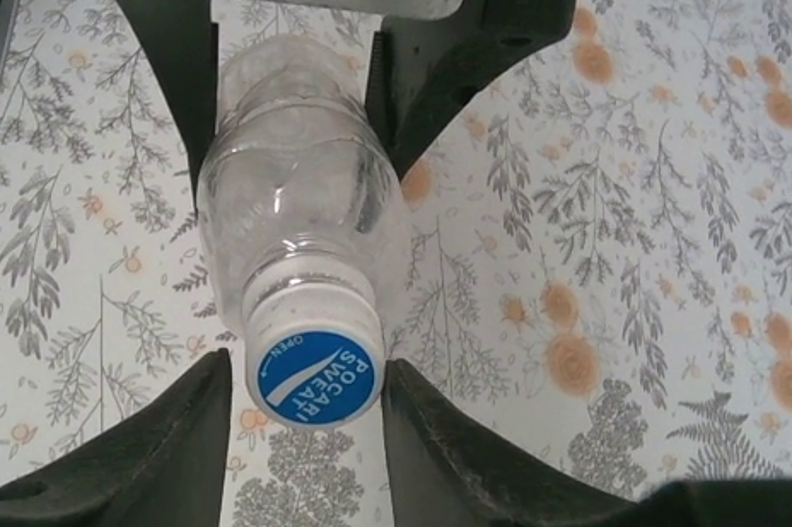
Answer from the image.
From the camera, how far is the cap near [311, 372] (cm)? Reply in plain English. The cap near [311, 372] sits about 13.9 cm away.
